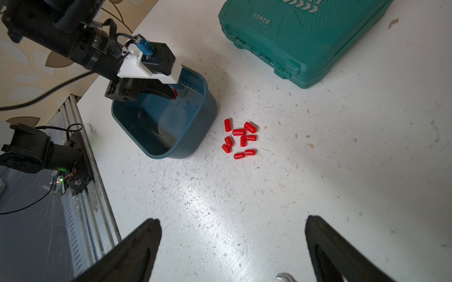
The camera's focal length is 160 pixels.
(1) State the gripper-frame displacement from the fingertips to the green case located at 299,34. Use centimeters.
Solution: 10.4 cm to the right, then 11.2 cm up, then 21.9 cm forward.
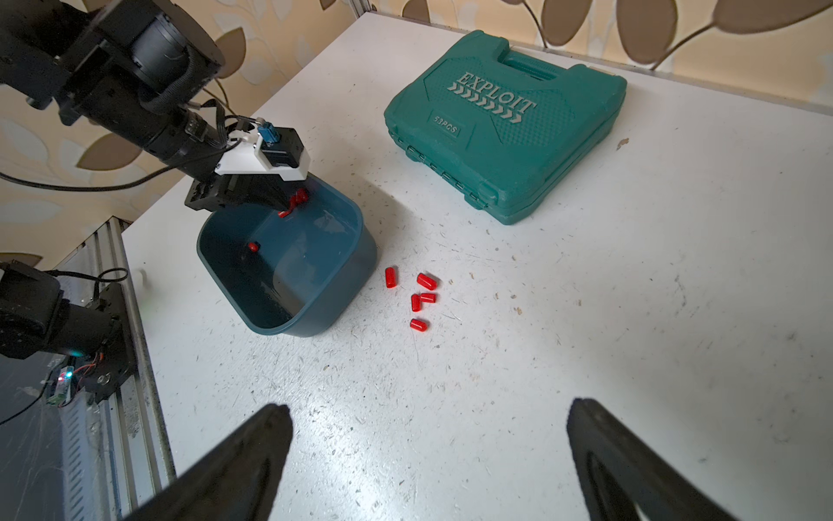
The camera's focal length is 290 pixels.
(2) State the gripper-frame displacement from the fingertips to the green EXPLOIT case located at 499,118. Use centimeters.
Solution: 8.4 cm to the right, then 7.0 cm up, then 30.1 cm forward.
